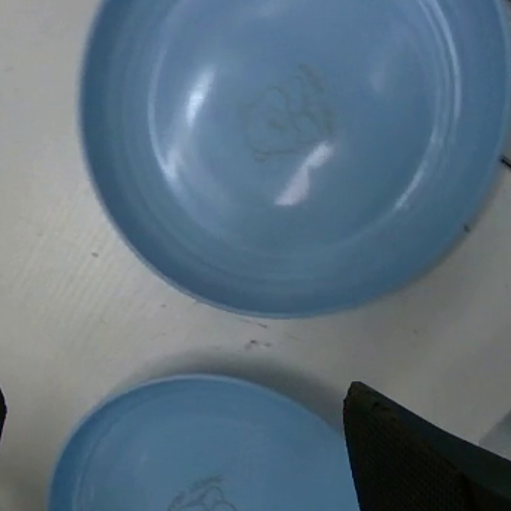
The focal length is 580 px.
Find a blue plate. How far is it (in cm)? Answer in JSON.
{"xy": [295, 127], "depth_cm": 28.6}
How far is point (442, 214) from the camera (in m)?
0.27
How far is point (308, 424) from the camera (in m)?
0.32
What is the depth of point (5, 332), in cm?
35.4
